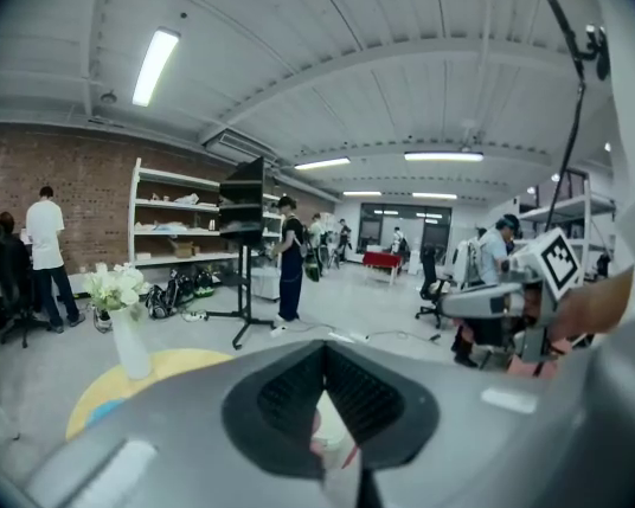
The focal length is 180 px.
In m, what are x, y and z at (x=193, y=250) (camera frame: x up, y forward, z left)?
(0.055, 2.664, 2.080)

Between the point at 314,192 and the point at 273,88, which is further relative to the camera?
the point at 314,192

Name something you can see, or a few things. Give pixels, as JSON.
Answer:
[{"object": "monitor stand", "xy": [243, 258]}, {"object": "vase", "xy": [122, 320]}]

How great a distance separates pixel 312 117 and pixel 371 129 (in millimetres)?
956

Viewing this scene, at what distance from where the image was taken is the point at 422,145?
249.9 centimetres

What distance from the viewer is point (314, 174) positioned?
508.4cm

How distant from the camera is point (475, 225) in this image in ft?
15.849

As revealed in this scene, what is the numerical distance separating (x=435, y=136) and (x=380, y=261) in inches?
113.78

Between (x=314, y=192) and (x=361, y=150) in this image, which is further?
(x=314, y=192)

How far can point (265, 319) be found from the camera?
2209mm

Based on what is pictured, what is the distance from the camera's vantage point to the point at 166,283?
249.0 centimetres

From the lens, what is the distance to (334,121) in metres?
2.344

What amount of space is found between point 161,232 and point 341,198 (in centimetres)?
552.9

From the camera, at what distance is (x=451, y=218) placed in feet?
17.237

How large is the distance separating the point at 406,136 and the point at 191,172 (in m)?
3.844

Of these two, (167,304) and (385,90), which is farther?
(167,304)

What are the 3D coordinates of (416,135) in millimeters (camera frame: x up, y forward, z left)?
(1921, 2344, -1596)

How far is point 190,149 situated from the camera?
2606 millimetres
